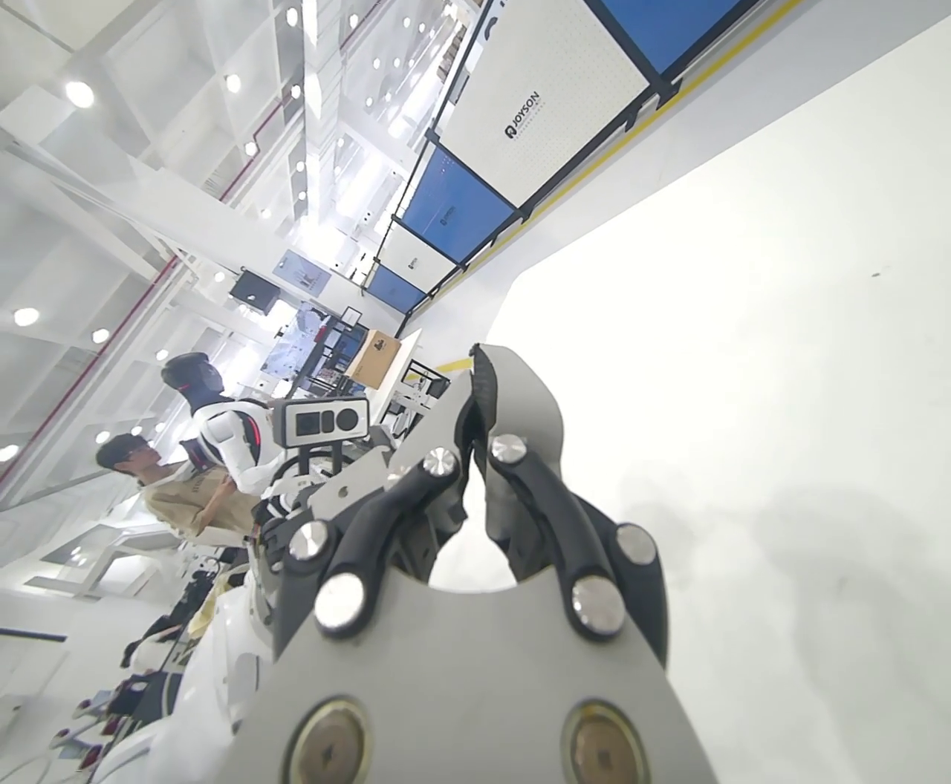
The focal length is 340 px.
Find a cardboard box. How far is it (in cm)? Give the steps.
Pixel: (371, 363)
Opposite edges: (361, 383), (385, 334)
Size in pixels = sqrt((385 - 361)^2 + (383 - 334)^2) = 55 px
True size: about 27.4 cm
Distance = focal length * true size / size in pixels = 340 * 27.4 / 55 = 169.4 cm
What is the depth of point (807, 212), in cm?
25.8
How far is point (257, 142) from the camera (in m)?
4.187
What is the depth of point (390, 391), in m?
1.439
